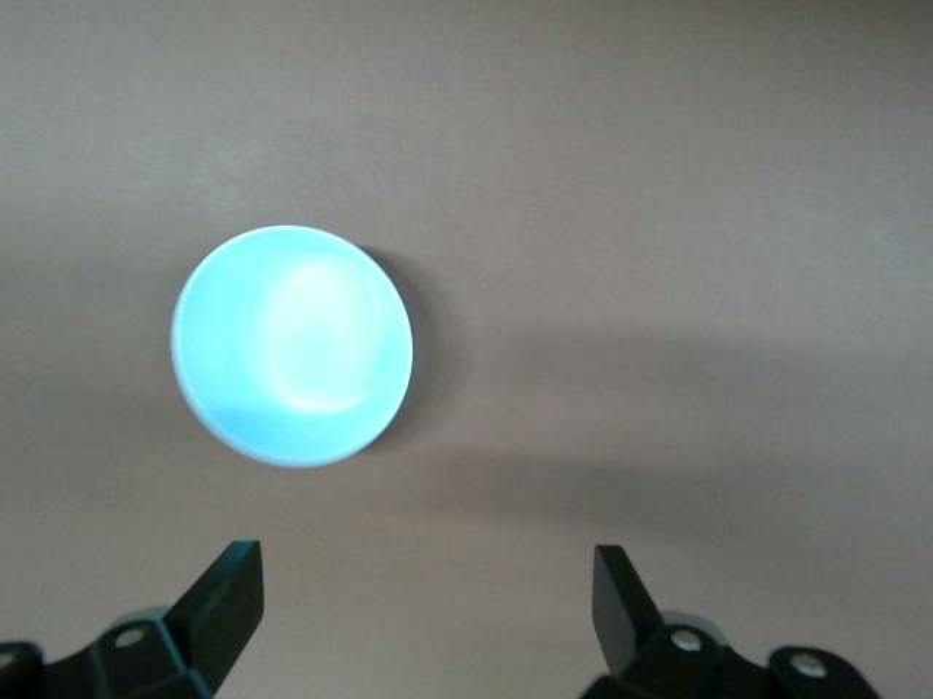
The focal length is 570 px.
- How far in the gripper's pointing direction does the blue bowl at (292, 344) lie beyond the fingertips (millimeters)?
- 162 millimeters
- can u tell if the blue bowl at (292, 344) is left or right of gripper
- left
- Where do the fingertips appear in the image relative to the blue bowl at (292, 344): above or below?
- below
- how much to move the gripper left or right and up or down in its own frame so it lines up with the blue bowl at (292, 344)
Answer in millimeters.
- left 88 millimeters, up 46 millimeters
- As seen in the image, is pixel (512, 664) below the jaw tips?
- yes
